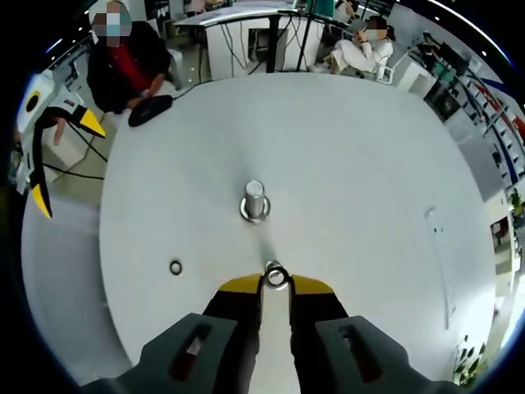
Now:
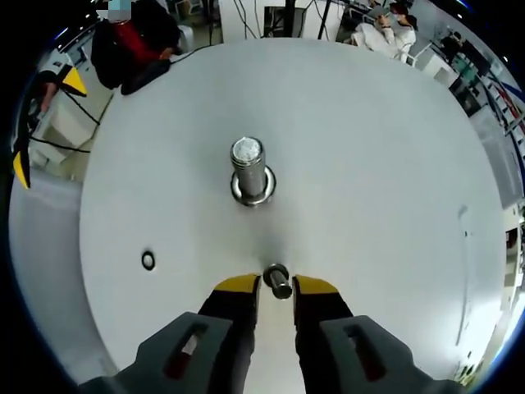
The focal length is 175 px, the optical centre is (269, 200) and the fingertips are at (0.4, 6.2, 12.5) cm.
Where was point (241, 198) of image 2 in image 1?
[247, 216]
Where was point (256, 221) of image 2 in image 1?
[259, 233]
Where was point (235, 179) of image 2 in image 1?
[243, 204]
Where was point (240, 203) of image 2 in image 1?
[246, 220]
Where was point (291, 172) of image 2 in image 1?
[282, 191]
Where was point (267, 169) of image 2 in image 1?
[264, 196]
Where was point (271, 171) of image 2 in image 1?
[267, 197]
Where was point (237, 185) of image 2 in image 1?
[243, 207]
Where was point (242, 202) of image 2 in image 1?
[247, 219]
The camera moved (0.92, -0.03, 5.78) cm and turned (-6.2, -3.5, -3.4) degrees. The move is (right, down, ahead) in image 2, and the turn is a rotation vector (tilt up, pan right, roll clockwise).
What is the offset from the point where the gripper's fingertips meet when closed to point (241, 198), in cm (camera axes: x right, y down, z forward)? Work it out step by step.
Match in image 1: (247, 216)
Lens distortion: small
Corrected for the turn = (247, 216) rotated by (6.2, 3.5, 3.4) degrees = (258, 196)
Disparity in x = 258 - 241 = 17 px
Pixels from centre = 258 - 269 = -11 px
Depth = (focal length * move right - pixels from centre * move ahead) / disparity = (175 * 0.92 - (-11) * 5.78) / 17 = (161 - (-63.58)) / 17 = 224.58 / 17 = 13.2 cm
Right of the camera = (x - centre x) * depth / focal length = (241 - 269) * 13.2 / 175 = -2.1 cm
Down from the camera = (y - centre y) * depth / focal length = (198 - 200) * 13.2 / 175 = -0.2 cm
Offset = (right, down, depth) - fingertips = (-2.1, -0.2, 13.2) - (0.4, 6.2, 12.5) = (-2.5, -6.4, 0.7) cm
Is that point where the fingertips would close? no
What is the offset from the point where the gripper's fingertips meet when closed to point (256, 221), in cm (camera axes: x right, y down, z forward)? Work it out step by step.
Match in image 1: (259, 233)
Lens distortion: too large to triangulate
Depth by eye: about 14.4 cm
Right of the camera = (x - centre x) * depth / focal length = (256 - 269) * 14.4 / 175 = -1.1 cm
Down from the camera = (y - centre y) * depth / focal length = (221 - 200) * 14.4 / 175 = 1.7 cm
Offset = (right, down, depth) - fingertips = (-1.1, 1.7, 14.4) - (0.4, 6.2, 12.5) = (-1.5, -4.5, 1.9) cm
Is that point where the fingertips would close? no
